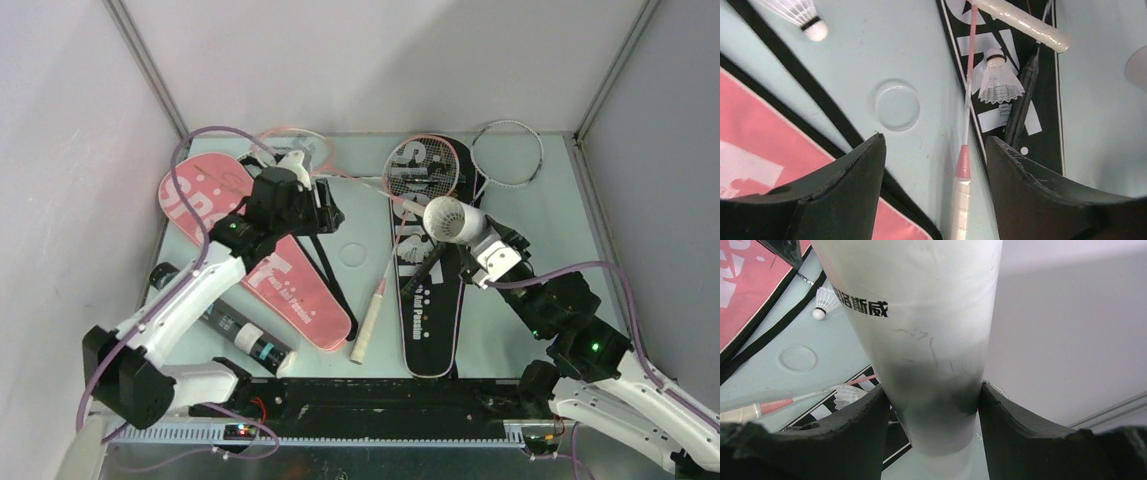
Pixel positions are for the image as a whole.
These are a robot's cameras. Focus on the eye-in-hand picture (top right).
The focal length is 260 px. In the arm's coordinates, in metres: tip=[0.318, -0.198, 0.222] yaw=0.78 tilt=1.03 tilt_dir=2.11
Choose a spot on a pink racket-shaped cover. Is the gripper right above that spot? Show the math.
Pink racket-shaped cover: pixel (726, 140)
Going straight down, the gripper lands at: (877, 138)
Offset right in the image: about -0.158 m
Offset up in the image: about -0.002 m
Image right, in the arm's axes = (cos(yaw), sin(yaw)) = (cos(0.78), sin(0.78)) = (0.711, 0.703)
Image up, in the arm's axes = (-sin(yaw), cos(yaw)) = (-0.703, 0.711)
Move = offset right * image right + offset up * image up = -0.158 * (0.711, 0.703) + (-0.002) * (-0.703, 0.711) = (-0.111, -0.112) m
Target = tip + move = (0.318, -0.198) + (-0.111, -0.112) = (0.207, -0.310) m
Distance to move = sqrt((-0.111)^2 + (-0.112)^2) = 0.158 m
Lined up (within 0.02 m)? 0.158 >= 0.02, so no
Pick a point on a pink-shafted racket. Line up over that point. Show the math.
Pink-shafted racket: pixel (963, 168)
Going straight down, the gripper lands at: (877, 138)
Offset right in the image: about 0.112 m
Offset up in the image: about -0.040 m
Image right, in the arm's axes = (cos(yaw), sin(yaw)) = (cos(0.78), sin(0.78)) = (0.711, 0.703)
Image up, in the arm's axes = (-sin(yaw), cos(yaw)) = (-0.703, 0.711)
Move = offset right * image right + offset up * image up = 0.112 * (0.711, 0.703) + (-0.040) * (-0.703, 0.711) = (0.108, 0.050) m
Target = tip + move = (0.318, -0.198) + (0.108, 0.050) = (0.426, -0.148) m
Distance to move = sqrt(0.108^2 + 0.050^2) = 0.119 m
Lined up before moving (within 0.02 m)? 0.119 >= 0.02, so no
